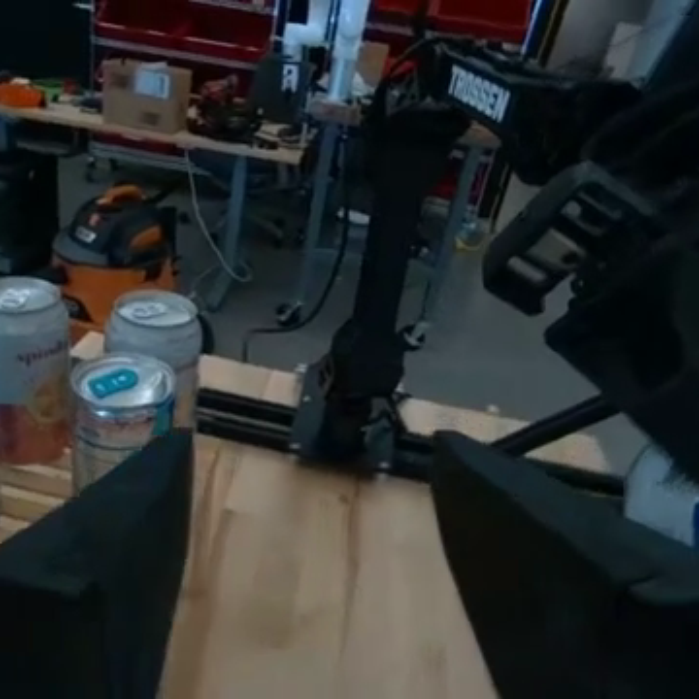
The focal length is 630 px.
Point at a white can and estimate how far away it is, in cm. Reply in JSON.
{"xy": [18, 311], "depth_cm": 39.5}
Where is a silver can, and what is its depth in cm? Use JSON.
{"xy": [121, 381], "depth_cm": 31.9}
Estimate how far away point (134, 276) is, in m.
2.35
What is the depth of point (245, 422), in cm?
79.9
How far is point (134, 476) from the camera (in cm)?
8.4
